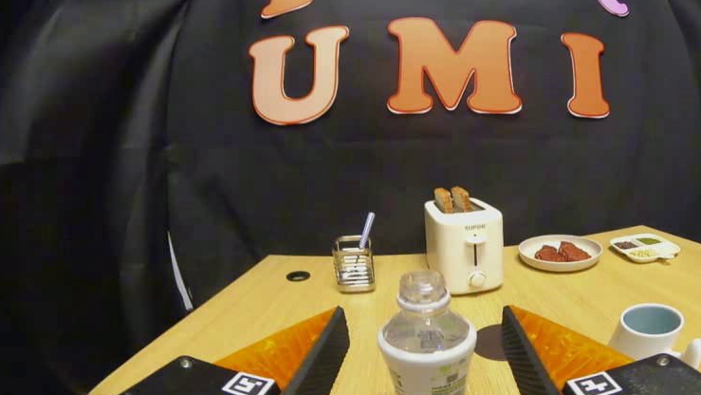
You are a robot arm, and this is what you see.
**Question:** What's the straight distance from the plate located at (x=562, y=253) over to point (x=640, y=187)?
1: 78.2 cm
2: 47.0 cm
3: 130.2 cm
**Answer:** 2

**Question:** So how far away from us is the white toaster located at (x=465, y=245) in this picture?
1: 288.6 cm
2: 43.5 cm
3: 81.7 cm
4: 153.5 cm
**Answer:** 2

**Question:** Quick one: depth of the plate located at (x=562, y=253)?
1: 27.3 cm
2: 46.4 cm
**Answer:** 2

**Question:** i need the depth for point (x=535, y=197)
1: 115.8 cm
2: 384.1 cm
3: 63.6 cm
4: 210.9 cm
**Answer:** 3

**Question:** Point (x=348, y=278) and point (x=313, y=273): which of them is farther from the lens?
1: point (x=348, y=278)
2: point (x=313, y=273)
**Answer:** 2

**Question:** Which one is less deep in the scene, point (x=533, y=35) or point (x=204, y=48)?
1: point (x=204, y=48)
2: point (x=533, y=35)
**Answer:** 2

